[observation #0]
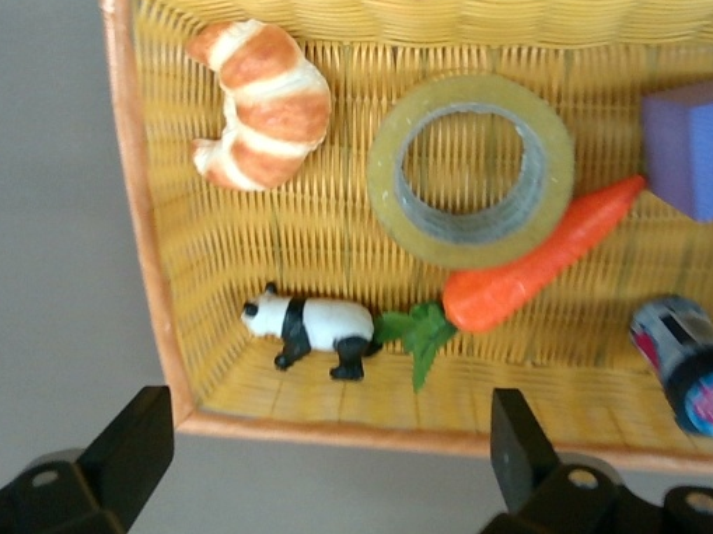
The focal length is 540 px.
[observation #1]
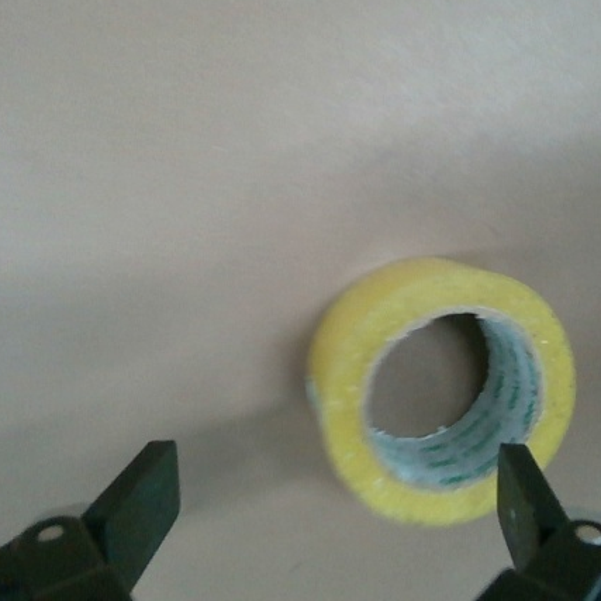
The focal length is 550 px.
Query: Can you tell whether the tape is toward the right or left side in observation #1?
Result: right
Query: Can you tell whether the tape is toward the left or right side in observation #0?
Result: right
